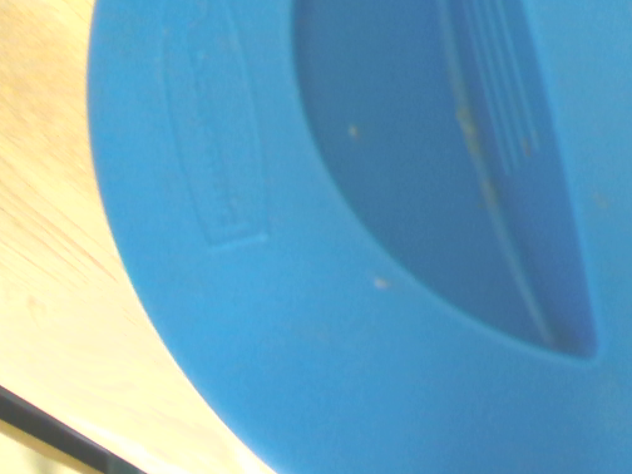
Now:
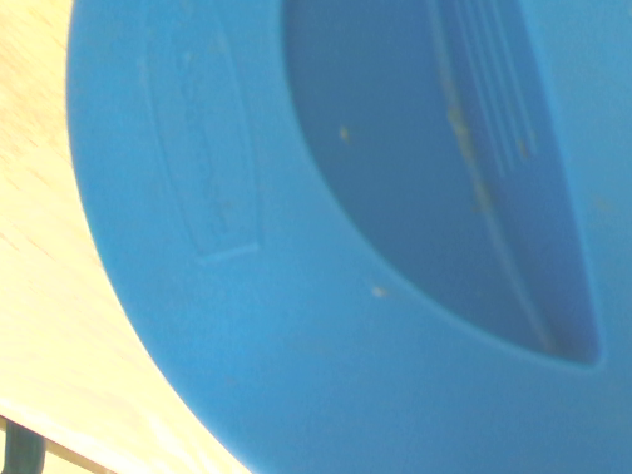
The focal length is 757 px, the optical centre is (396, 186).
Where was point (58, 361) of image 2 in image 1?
[155, 394]
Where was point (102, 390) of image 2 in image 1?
[196, 425]
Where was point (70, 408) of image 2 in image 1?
[167, 443]
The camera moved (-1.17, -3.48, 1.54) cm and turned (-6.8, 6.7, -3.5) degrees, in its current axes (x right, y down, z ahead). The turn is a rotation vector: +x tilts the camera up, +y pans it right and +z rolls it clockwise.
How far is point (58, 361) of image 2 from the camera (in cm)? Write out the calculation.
Same point in image 1: (155, 394)
Lens distortion: small
Without the rotation = (155, 394) rotated by (6.8, -6.7, 3.5) degrees = (51, 289)
Shift in y = 289 - 361 = -72 px
Pixels from centre = 289 - 186 = 103 px
Depth = (focal length * move down - pixels from centre * move ahead) / shift = (757 * (-3.48) - 103 * 1.54) / (-72) = (-2634.36 - 158.62) / (-72) = -2792.98 / (-72) = 38.8 cm
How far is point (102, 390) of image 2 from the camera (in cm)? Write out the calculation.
Same point in image 1: (196, 425)
Lens distortion: small
Without the rotation = (196, 425) rotated by (6.8, -6.7, 3.5) degrees = (93, 321)
Shift in y = 321 - 390 = -69 px
Pixels from centre = 321 - 186 = 135 px
Depth = (focal length * move down - pixels from centre * move ahead) / shift = (757 * (-3.48) - 135 * 1.54) / (-69) = (-2634.36 - 207.9) / (-69) = -2842.26 / (-69) = 41.2 cm
